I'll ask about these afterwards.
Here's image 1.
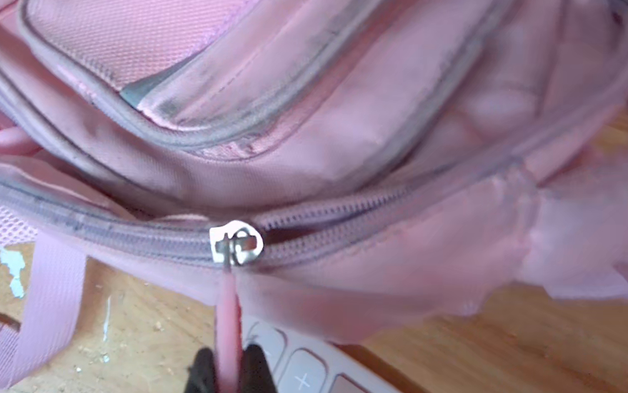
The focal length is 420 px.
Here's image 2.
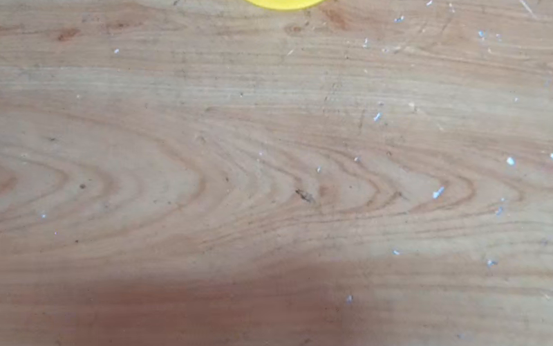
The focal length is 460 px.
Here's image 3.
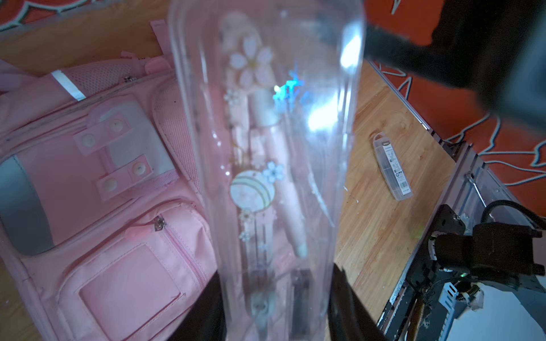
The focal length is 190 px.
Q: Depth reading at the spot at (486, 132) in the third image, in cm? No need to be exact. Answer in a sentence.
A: It's about 49cm away.
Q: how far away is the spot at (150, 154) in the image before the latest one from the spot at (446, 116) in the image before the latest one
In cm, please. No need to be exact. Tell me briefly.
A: Approximately 12cm.
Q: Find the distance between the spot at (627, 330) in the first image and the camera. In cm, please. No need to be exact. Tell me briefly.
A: Estimated at 25cm.
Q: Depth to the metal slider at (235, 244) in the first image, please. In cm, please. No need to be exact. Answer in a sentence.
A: It's roughly 12cm from the lens.
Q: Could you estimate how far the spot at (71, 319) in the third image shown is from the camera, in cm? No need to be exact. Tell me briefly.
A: Roughly 19cm from the viewpoint.
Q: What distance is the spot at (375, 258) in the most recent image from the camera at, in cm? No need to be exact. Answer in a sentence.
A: It's 36cm away.
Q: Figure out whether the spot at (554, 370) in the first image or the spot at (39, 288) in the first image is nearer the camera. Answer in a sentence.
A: It's the spot at (39, 288) in the first image.
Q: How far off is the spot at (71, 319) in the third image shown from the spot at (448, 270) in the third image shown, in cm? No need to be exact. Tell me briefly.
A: Roughly 59cm in a straight line.
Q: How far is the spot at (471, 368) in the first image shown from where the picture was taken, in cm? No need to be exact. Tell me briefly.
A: About 24cm.
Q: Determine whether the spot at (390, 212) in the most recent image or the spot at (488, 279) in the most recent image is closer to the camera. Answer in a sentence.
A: That's the spot at (488, 279) in the most recent image.
